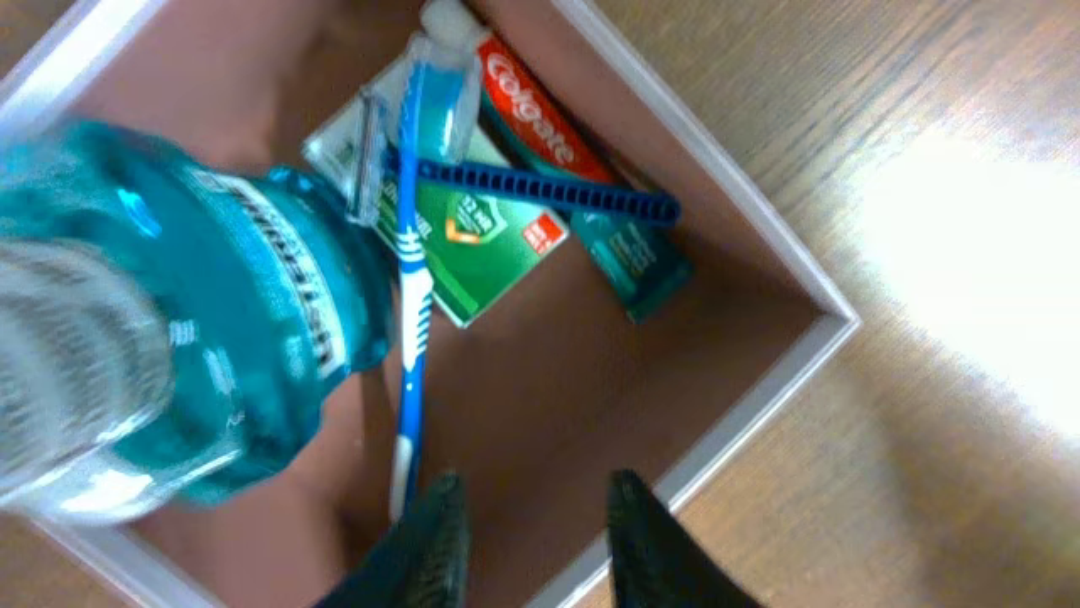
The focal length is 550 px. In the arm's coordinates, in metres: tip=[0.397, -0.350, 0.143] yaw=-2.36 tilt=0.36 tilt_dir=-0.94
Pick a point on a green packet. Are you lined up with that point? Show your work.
Green packet: at (490, 235)
Spot straight below the gripper: (519, 351)
Offset right in the picture ≈ -0.012 m
Offset up in the picture ≈ 0.049 m
Picture right, in the arm's axes = (cos(yaw), sin(yaw)) = (cos(-2.36), sin(-2.36)) = (-0.710, -0.704)
Picture up, in the arm's axes = (-sin(yaw), cos(yaw)) = (0.704, -0.710)
Move = offset right × picture right + offset up × picture up = -0.012 × (-0.710, -0.704) + 0.049 × (0.704, -0.710) = (0.043, -0.026) m
Goal = tip + move = (0.397, -0.350) + (0.043, -0.026) = (0.440, -0.376) m
Length of the move = √(0.043² + (-0.026)²) = 0.050 m
Lined up (within 0.02 m)? 0.050 ≥ 0.02, so no
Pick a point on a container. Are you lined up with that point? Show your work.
Container: at (594, 394)
Spot straight below the gripper: (519, 351)
Offset right in the picture ≈ 0.033 m
Offset up in the picture ≈ -0.020 m
Picture right, in the arm's axes = (cos(yaw), sin(yaw)) = (cos(-2.36), sin(-2.36)) = (-0.710, -0.704)
Picture up, in the arm's axes = (-sin(yaw), cos(yaw)) = (0.704, -0.710)
Move = offset right × picture right + offset up × picture up = 0.033 × (-0.710, -0.704) + (-0.020) × (0.704, -0.710) = (-0.038, -0.009) m
Goal = tip + move = (0.397, -0.350) + (-0.038, -0.009) = (0.359, -0.359) m
Length of the move = √((-0.038)² + (-0.009)²) = 0.039 m
Lined up (within 0.02 m)? 0.039 ≥ 0.02, so no
